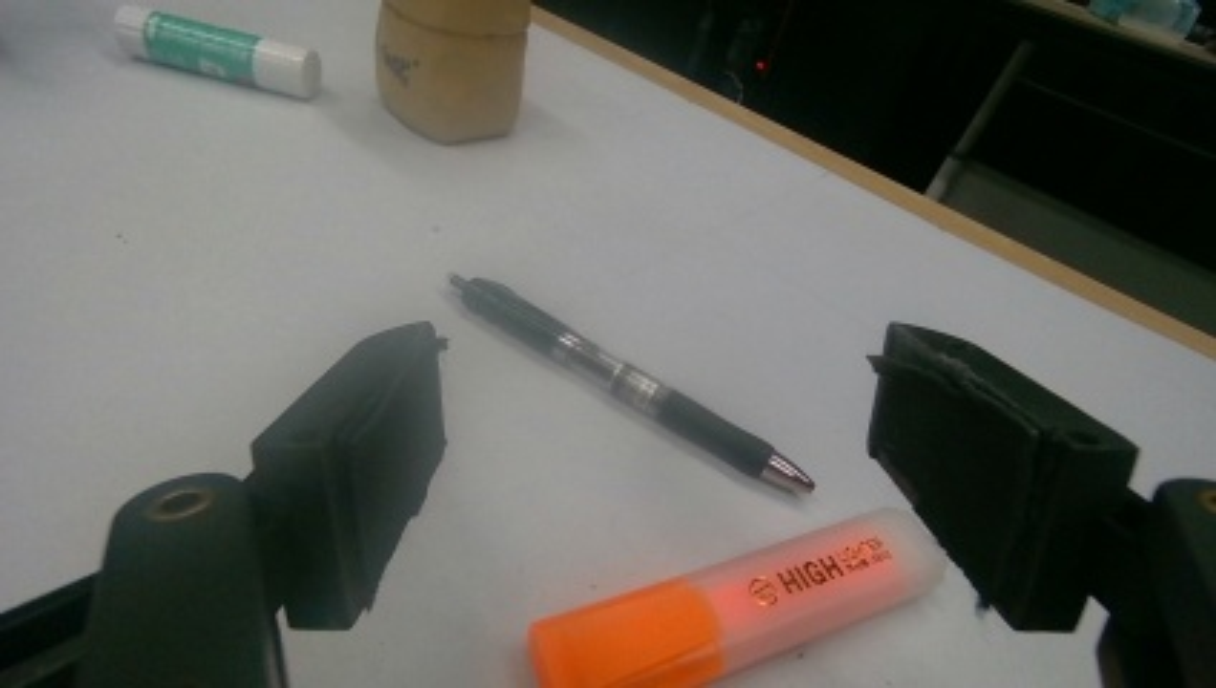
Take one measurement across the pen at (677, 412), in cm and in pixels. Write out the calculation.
Physical span ≈ 15.2 cm
Edges: (449, 276), (811, 492)
Apparent span = √((811 − 449)² + (492 − 276)²) = 422 px
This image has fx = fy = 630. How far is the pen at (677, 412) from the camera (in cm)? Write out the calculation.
Distance from the camera = focal length × physical span / apparent span = 630 × 15.2 / 422 = 22.7 cm
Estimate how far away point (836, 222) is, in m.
0.36
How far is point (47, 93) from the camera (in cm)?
28.9
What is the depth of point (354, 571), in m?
0.07
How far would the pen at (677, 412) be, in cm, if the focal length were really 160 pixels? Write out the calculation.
Distance from the camera = focal length × physical span / apparent span = 160 × 15.2 / 422 = 5.8 cm
